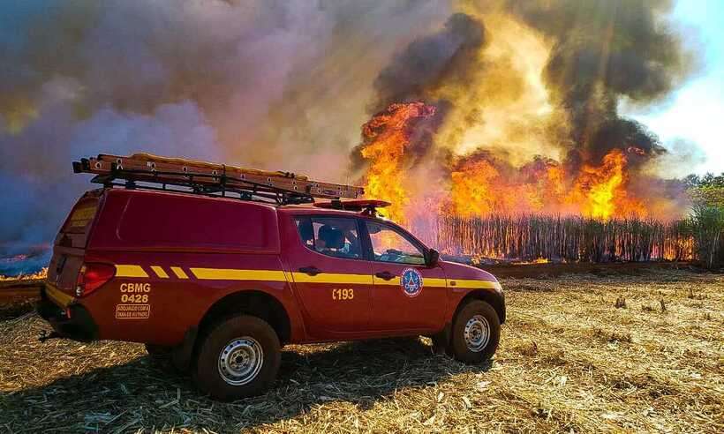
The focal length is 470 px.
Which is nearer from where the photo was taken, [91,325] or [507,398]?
[91,325]

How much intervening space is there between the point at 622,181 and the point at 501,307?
33.3m

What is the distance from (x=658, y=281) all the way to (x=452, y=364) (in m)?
12.5

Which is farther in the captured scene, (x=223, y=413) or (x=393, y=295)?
(x=393, y=295)

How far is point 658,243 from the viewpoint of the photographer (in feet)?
70.4

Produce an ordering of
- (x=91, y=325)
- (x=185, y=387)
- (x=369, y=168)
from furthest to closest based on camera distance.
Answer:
(x=369, y=168), (x=185, y=387), (x=91, y=325)

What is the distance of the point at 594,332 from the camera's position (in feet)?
24.8

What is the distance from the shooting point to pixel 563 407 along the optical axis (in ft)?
15.1

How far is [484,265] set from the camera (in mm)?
17953

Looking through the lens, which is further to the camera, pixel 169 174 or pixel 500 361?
pixel 500 361

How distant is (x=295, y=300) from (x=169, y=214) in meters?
1.51

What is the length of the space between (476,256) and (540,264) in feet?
8.89

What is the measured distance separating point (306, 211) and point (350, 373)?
1998 millimetres

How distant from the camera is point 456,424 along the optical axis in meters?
4.20

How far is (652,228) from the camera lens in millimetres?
21406

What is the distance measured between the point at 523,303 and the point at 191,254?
815cm

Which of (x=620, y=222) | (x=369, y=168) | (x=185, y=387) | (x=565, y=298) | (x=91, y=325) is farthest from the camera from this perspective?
(x=369, y=168)

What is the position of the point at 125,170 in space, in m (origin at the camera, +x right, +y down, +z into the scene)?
(-2.40, -0.47, 4.73)

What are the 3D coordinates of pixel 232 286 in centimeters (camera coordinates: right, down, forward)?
(-126, 67, 453)

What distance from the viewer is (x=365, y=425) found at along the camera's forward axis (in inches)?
164

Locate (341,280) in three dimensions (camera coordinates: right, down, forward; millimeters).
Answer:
(-231, 712, 5180)

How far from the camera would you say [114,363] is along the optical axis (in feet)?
18.4

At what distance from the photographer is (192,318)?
433 cm
